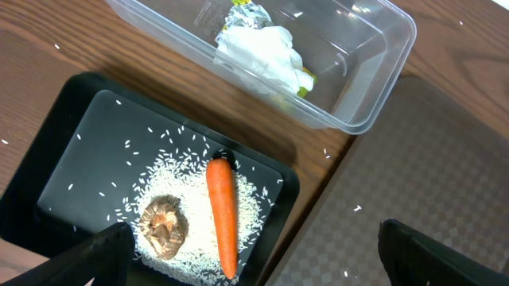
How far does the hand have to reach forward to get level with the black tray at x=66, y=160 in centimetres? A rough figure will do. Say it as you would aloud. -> eighteen centimetres
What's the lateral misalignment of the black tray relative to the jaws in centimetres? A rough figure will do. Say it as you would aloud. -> twenty-two centimetres to the left
